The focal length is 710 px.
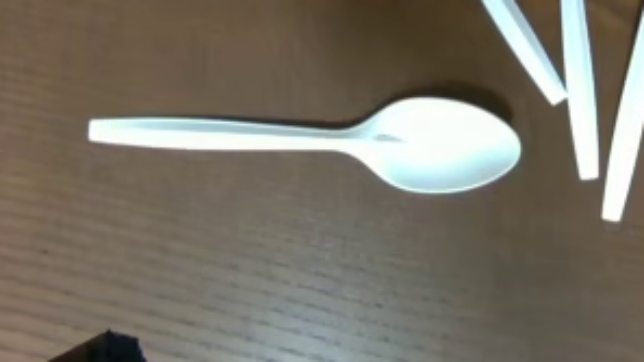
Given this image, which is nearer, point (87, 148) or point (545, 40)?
point (545, 40)

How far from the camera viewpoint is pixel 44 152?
0.303 m

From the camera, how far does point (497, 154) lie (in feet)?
0.892

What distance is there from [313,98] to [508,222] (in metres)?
0.094

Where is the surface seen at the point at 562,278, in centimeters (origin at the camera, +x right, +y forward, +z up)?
(10.0, 28.3, -4.1)

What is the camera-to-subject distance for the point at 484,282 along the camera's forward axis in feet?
0.941

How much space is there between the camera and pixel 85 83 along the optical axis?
0.299 metres

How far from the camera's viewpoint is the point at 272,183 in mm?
294

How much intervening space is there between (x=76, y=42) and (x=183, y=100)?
0.047m

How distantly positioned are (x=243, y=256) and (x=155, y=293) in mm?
37

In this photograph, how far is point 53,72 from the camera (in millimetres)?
300

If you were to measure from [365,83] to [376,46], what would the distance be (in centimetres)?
1.6

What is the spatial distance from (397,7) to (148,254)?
14.0 centimetres

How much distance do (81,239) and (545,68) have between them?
0.197m

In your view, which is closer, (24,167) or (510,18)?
(510,18)

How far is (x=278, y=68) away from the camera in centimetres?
29.1

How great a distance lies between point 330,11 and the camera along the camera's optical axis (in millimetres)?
287

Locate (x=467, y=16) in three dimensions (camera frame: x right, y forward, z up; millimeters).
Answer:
(60, 281, 68)

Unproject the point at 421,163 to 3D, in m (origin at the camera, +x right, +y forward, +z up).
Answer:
(0.040, 0.279, 0.007)

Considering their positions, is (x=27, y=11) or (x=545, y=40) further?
(x=27, y=11)

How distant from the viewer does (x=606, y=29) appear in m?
0.275
